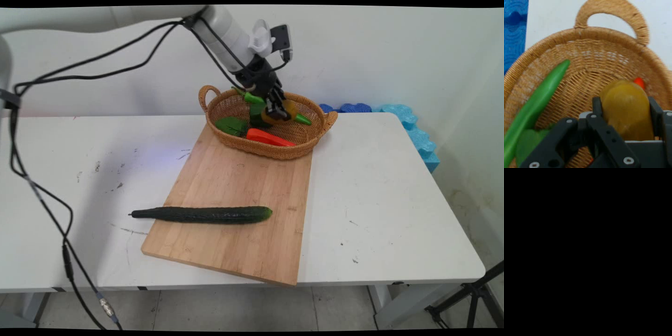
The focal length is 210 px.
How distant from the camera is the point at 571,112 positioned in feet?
1.186

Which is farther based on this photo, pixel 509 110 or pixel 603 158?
pixel 509 110

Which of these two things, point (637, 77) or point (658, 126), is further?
point (637, 77)

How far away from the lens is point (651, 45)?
37.0cm

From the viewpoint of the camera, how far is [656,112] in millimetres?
156

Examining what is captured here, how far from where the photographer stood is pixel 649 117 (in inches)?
6.53

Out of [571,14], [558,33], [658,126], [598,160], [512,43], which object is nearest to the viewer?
[598,160]

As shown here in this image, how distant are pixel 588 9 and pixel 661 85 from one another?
0.142m

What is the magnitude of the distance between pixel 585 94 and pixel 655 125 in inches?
8.22

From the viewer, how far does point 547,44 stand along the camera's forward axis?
32.5 cm

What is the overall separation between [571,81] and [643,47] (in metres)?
0.143

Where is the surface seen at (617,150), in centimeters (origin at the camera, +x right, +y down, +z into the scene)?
(1.4, 3.1, 10.0)

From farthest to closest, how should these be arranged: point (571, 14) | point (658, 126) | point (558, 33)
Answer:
1. point (571, 14)
2. point (558, 33)
3. point (658, 126)

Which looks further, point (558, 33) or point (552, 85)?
point (552, 85)

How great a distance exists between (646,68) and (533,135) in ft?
0.617

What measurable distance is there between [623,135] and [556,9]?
34.4cm

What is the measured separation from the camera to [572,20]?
41.7 centimetres

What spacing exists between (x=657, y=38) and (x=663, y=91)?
0.412ft

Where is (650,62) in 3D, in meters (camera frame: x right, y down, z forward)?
(0.085, -0.029, 0.289)

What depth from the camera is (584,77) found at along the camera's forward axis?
36.6 cm

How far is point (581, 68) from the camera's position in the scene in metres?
0.369

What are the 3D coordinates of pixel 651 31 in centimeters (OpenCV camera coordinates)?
(11.2, -9.3, 37.6)

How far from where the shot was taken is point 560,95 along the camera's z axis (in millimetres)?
371
